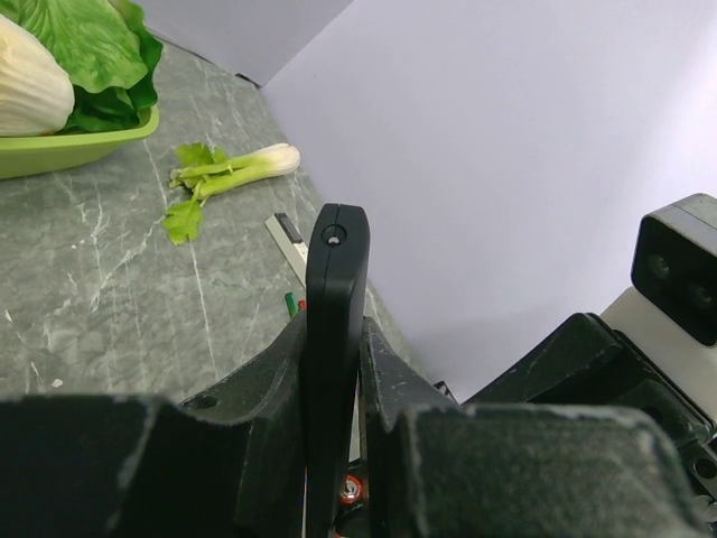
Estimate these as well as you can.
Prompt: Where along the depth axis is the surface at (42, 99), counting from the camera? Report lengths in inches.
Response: It's about 10.8 inches away.

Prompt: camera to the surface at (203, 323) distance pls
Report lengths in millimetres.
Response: About 438 millimetres from the camera.

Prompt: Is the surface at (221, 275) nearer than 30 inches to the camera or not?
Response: yep

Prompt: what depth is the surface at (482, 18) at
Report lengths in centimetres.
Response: Maybe 74.6 centimetres.

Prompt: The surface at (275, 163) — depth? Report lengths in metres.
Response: It's roughly 0.682 metres from the lens.

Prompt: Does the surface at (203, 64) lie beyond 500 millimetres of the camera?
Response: yep

